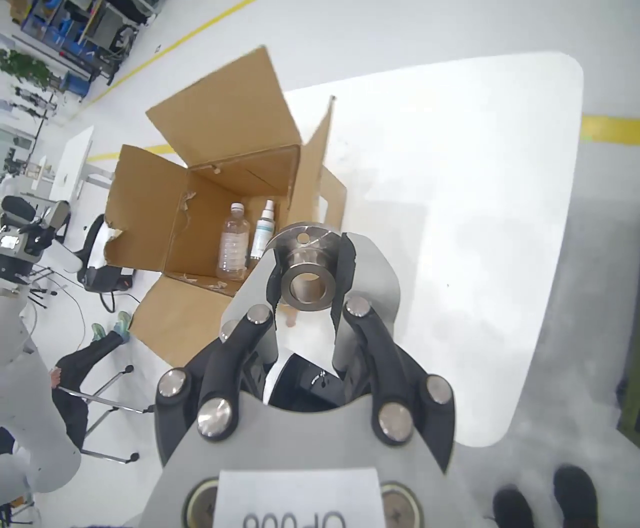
Q1. the camera and the spot at pixel (374, 68) less than 0.6m apart? Return a boolean.
A1. false

Q2. Would you say the spot at pixel (107, 449) or the spot at pixel (516, 374) is farther from the camera?
A2. the spot at pixel (107, 449)

Q3. Is the spot at pixel (101, 139) less than 1.7m out from the lens? Return a boolean.
A3. false

Q4. Which sits further from the lens, the spot at pixel (108, 114) or the spot at pixel (383, 44)?
A4. the spot at pixel (108, 114)

Q5. Give the depth of the spot at pixel (480, 494) relative to the camera.
A5. around 0.697m

